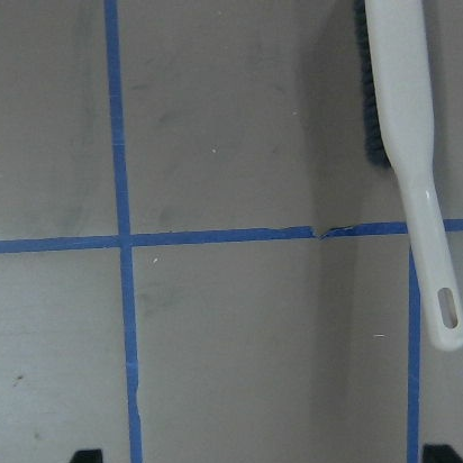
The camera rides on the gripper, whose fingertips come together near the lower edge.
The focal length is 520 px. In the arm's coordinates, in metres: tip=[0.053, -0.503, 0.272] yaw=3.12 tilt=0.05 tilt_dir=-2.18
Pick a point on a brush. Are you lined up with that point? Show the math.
Brush: at (405, 135)
Where the gripper would land: (229, 322)
Error right in the image ≈ 0.125 m
Error up in the image ≈ 0.139 m
Image right, in the arm's axes = (cos(yaw), sin(yaw)) = (cos(3.12), sin(3.12)) = (-1.000, 0.022)
Image up, in the arm's axes = (-sin(yaw), cos(yaw)) = (-0.022, -1.000)
Move = error right × image right + error up × image up = 0.125 × (-1.000, 0.022) + 0.139 × (-0.022, -1.000) = (-0.128, -0.136) m
New position = tip + move = (0.053, -0.503) + (-0.128, -0.136) = (-0.075, -0.639) m
Distance to move = √((-0.128)² + (-0.136)²) = 0.187 m
Lined up (within 0.02 m)? 0.187 ≥ 0.02, so no
